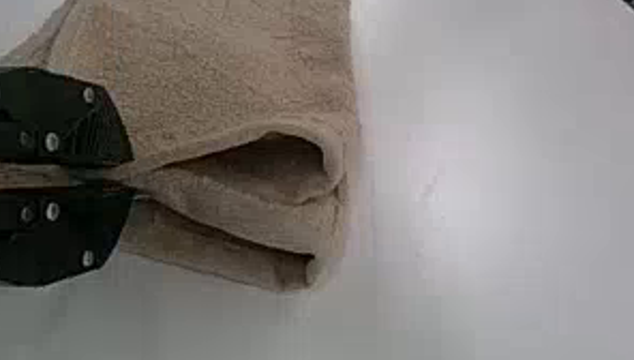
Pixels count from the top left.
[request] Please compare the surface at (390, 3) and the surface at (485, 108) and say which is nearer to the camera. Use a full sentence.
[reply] In this photo, of the surface at (390, 3) and the surface at (485, 108), the one closer to the camera is the surface at (485, 108).
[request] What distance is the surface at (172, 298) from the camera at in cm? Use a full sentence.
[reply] Seen from the camera, the surface at (172, 298) lies at a depth of 17.5 centimeters.
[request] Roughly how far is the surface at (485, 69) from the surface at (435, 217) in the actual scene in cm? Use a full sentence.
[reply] The distance of the surface at (485, 69) from the surface at (435, 217) is about 16.7 centimeters.
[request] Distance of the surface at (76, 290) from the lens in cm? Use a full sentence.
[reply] The range from the camera to the surface at (76, 290) is 16.7 centimeters.
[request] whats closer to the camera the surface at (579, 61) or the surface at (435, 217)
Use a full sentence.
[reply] Of the surface at (435, 217) and the surface at (579, 61), the one nearer the lens is the surface at (435, 217).
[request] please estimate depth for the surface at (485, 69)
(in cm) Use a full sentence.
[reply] The photo places the surface at (485, 69) at a depth of 35.6 centimeters.
